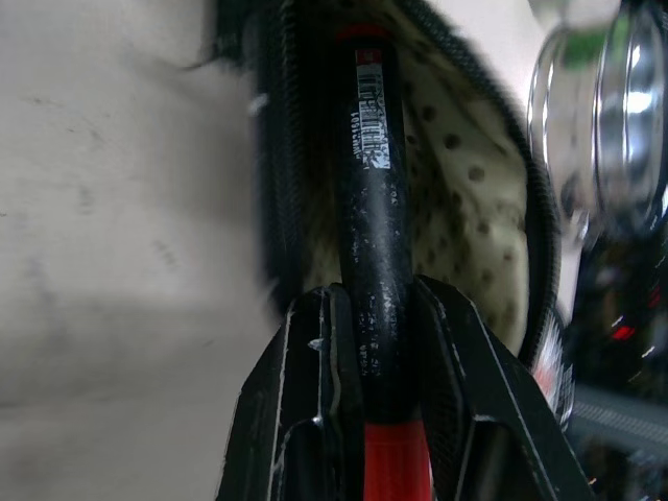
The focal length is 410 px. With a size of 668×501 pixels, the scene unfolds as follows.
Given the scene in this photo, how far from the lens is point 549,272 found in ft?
0.339

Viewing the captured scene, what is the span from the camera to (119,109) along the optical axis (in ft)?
0.444

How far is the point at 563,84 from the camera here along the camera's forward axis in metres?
0.348

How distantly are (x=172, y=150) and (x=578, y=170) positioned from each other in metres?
0.343

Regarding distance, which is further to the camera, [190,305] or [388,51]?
[190,305]

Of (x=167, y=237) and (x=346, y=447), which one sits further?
(x=167, y=237)

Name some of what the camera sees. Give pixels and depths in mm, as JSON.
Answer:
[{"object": "grid pouch", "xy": [459, 198], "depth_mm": 111}, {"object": "red marker", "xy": [373, 208], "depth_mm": 97}]

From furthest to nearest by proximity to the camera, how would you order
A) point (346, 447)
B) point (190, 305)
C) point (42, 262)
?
1. point (190, 305)
2. point (42, 262)
3. point (346, 447)

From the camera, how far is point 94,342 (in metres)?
0.132

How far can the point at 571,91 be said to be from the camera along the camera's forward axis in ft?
1.129

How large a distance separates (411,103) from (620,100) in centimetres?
32.5

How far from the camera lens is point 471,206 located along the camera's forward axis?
0.109 metres

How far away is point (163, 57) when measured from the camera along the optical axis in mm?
143

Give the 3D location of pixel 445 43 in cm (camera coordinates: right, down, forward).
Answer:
(2.8, -4.9, 9.7)

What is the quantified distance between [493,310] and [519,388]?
0.046 meters

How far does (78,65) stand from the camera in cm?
12.6

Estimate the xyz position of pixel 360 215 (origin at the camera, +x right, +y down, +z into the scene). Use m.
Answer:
(0.007, -0.008, 0.097)

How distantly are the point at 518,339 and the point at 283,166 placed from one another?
73 millimetres
